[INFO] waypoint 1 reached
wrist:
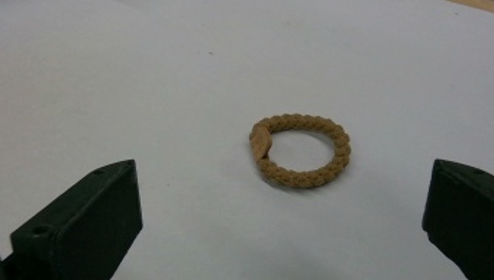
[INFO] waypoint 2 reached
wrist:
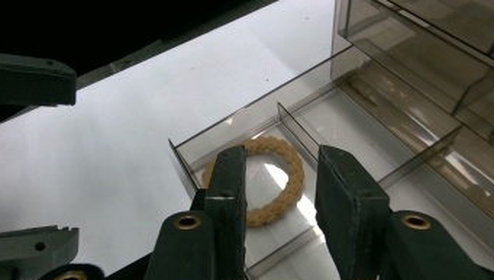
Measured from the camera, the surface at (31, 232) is 105 mm away.
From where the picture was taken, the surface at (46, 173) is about 211 mm away.
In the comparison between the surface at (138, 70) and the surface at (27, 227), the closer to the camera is the surface at (27, 227).
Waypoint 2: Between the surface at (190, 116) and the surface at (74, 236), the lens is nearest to the surface at (74, 236).
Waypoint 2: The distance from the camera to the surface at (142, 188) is 190 mm.
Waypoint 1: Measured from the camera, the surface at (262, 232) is 148 mm away.
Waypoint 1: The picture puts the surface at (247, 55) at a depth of 247 mm.
